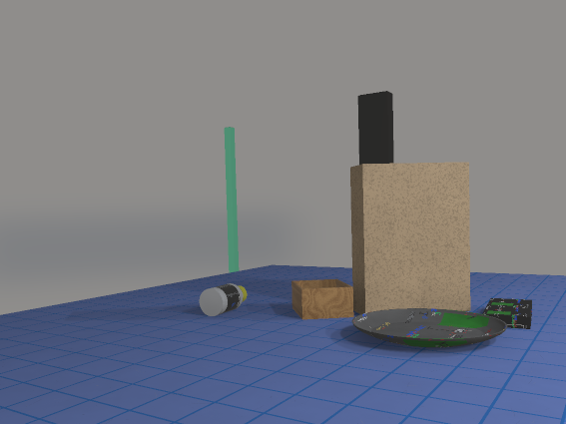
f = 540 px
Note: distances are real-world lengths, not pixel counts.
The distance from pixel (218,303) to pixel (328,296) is 6.9 inches.
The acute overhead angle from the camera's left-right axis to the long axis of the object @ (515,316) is 65 deg.
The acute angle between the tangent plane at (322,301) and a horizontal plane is 90 deg.
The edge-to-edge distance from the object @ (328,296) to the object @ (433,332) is 2.3 inches.
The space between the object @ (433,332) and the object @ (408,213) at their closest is 1.7 inches.
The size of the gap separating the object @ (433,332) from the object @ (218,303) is 8.8 inches.
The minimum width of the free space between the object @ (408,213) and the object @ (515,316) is 1.1 inches.
